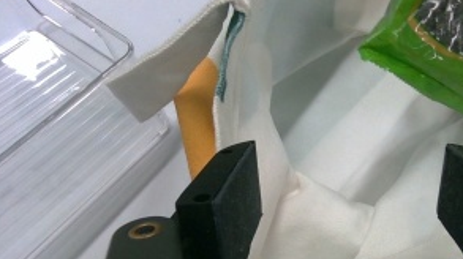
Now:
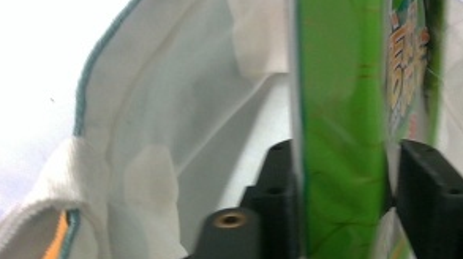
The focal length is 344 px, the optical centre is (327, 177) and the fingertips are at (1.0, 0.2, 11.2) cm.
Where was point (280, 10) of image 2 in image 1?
out of view
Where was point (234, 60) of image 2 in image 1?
[332, 12]
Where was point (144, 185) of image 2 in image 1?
[255, 66]
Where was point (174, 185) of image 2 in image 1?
[270, 85]
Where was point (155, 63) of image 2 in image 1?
out of view
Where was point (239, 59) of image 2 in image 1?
[336, 12]
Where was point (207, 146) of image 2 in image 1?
[296, 75]
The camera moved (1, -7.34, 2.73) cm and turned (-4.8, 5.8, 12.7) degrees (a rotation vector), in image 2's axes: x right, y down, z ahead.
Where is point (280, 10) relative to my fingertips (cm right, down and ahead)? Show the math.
Same point in image 1: out of view, so can't triangulate
Depth by eye ~ 23.9 cm
Right of the camera = (x - centre x) * depth / focal length = (280 - 327) * 23.9 / 344 = -3.3 cm
Down from the camera = (y - centre y) * depth / focal length = (10 - 177) * 23.9 / 344 = -11.6 cm
Offset = (right, down, depth) - fingertips = (-3.3, -11.6, 23.9) - (1.0, 0.2, 11.2) = (-4.3, -11.8, 12.7) cm
Is that point where the fingertips would close? no
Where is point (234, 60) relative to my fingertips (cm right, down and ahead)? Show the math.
Same point in image 1: (332, 12)
Lens distortion: small
With the camera's turn undone = (332, 12) rotated by (4.8, -5.8, -12.7) degrees = (255, -19)
Parallax in y = -19 - 60 = -79 px
Pixels from centre = -19 - 177 = -196 px
Depth = (focal length * move down - pixels from centre * move ahead) / parallax = (344 * (-7.34) - (-196) * 2.73) / (-79) = (-2524.96 - (-535.08)) / (-79) = -1989.88 / (-79) = 25.2 cm
Right of the camera = (x - centre x) * depth / focal length = (234 - 327) * 25.2 / 344 = -6.8 cm
Down from the camera = (y - centre y) * depth / focal length = (60 - 177) * 25.2 / 344 = -8.6 cm
Offset = (right, down, depth) - fingertips = (-6.8, -8.6, 25.2) - (1.0, 0.2, 11.2) = (-7.8, -8.8, 14.0) cm
Is that point where the fingertips would close? no
